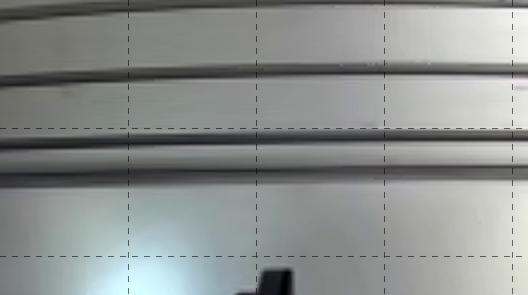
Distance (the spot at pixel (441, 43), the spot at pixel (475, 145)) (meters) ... 0.081
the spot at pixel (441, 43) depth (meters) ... 0.508
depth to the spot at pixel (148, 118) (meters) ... 0.542
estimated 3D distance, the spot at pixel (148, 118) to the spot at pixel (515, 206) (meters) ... 0.279
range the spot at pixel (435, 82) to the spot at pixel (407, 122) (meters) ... 0.035
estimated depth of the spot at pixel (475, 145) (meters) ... 0.532
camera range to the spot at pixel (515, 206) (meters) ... 0.539
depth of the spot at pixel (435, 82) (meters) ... 0.517
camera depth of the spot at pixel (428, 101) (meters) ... 0.523
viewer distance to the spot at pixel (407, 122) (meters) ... 0.529
